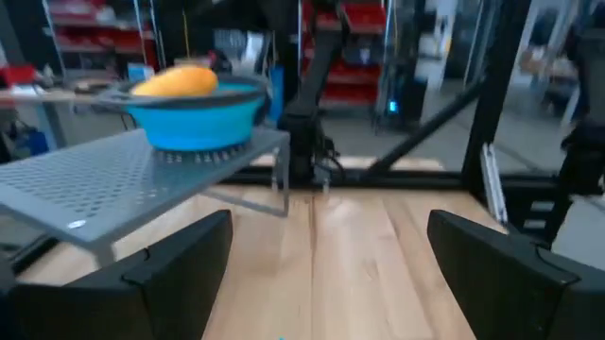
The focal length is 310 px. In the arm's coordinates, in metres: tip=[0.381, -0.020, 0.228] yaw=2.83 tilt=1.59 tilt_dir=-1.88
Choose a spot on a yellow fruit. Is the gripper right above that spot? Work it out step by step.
Yellow fruit: pixel (187, 80)
Where the gripper would land: below the picture
Error right in the picture: about -0.161 m
Error up in the picture: about 0.304 m
Picture right, in the arm's axes = (cos(yaw), sin(yaw)) = (cos(2.83), sin(2.83)) = (-0.952, 0.307)
Picture up, in the arm's axes = (-sin(yaw), cos(yaw)) = (-0.307, -0.952)
Move = error right * picture right + error up * picture up = -0.161 * (-0.952, 0.307) + 0.304 * (-0.307, -0.952) = (0.060, -0.339) m
New position = tip + move = (0.381, -0.020) + (0.060, -0.339) = (0.441, -0.359) m
Length of the move = sqrt(0.060^2 + (-0.339)^2) = 0.344 m
Lined up (within 0.02 m)? 0.344 >= 0.02, so no
